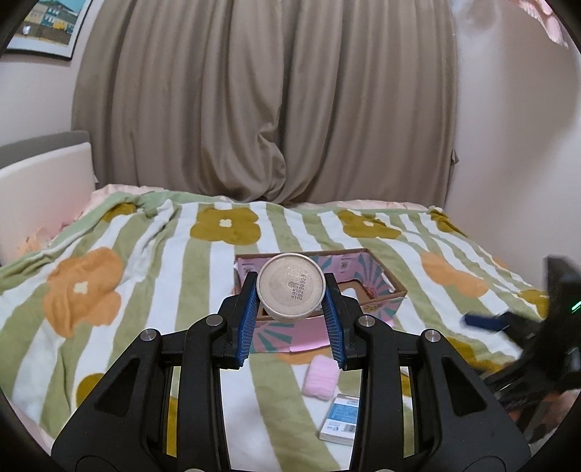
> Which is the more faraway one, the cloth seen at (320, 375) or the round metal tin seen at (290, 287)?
The cloth is further.
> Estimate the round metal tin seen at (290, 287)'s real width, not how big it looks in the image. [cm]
I'd put it at 3.3 centimetres.
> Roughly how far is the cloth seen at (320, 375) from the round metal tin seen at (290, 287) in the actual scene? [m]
I'd say 0.306 metres.
